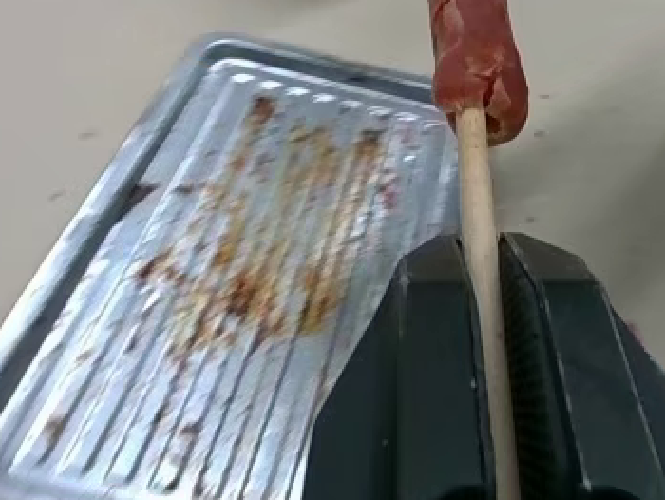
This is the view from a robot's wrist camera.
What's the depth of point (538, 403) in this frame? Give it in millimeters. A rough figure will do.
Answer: 66
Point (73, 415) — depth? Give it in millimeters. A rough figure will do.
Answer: 225
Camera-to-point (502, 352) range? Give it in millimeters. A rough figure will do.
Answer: 80
